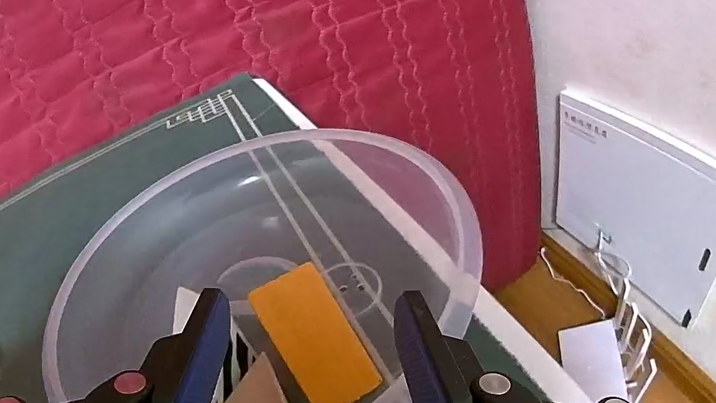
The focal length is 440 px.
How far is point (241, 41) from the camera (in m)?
0.536
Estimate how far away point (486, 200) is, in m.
0.813
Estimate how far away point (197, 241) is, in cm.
27.6
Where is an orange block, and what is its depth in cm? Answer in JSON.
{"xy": [301, 317], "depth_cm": 16.4}
